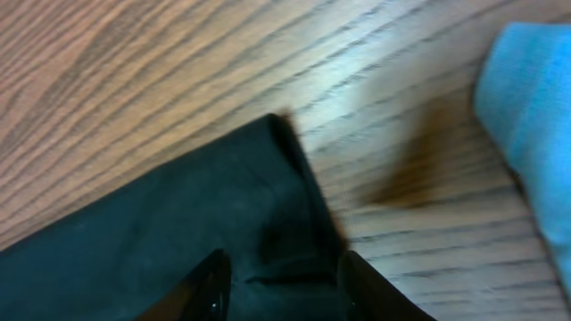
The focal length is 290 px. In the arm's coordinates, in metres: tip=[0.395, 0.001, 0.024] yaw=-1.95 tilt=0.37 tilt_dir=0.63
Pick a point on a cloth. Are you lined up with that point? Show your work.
Cloth: at (524, 86)
Where the gripper would land: (305, 224)
Error right in the picture ~ 0.064 m
Error up in the picture ~ 0.059 m
Picture right, in the arm's axes = (cos(yaw), sin(yaw)) = (cos(-1.95), sin(-1.95)) = (-0.370, -0.929)
Picture up, in the arm's axes = (-sin(yaw), cos(yaw)) = (0.929, -0.370)
Move = error right * picture right + error up * picture up = 0.064 * (-0.370, -0.929) + 0.059 * (0.929, -0.370) = (0.031, -0.081) m
Goal = tip + move = (0.395, 0.001) + (0.031, -0.081) = (0.426, -0.080) m
Distance to move = sqrt(0.031**2 + (-0.081)**2) = 0.087 m
Lined up (within 0.02 m)? 0.087 >= 0.02, so no
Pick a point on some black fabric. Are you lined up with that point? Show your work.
Black fabric: at (230, 199)
Where the gripper would land: (305, 224)
Error right in the picture ~ -0.036 m
Error up in the picture ~ 0.007 m
Picture right, in the arm's axes = (cos(yaw), sin(yaw)) = (cos(-1.95), sin(-1.95)) = (-0.370, -0.929)
Picture up, in the arm's axes = (-sin(yaw), cos(yaw)) = (0.929, -0.370)
Move = error right * picture right + error up * picture up = -0.036 * (-0.370, -0.929) + 0.007 * (0.929, -0.370) = (0.020, 0.031) m
Goal = tip + move = (0.395, 0.001) + (0.020, 0.031) = (0.415, 0.032) m
Distance to move = sqrt(0.020**2 + 0.031**2) = 0.037 m
Lined up (within 0.02 m)? 0.037 >= 0.02, so no
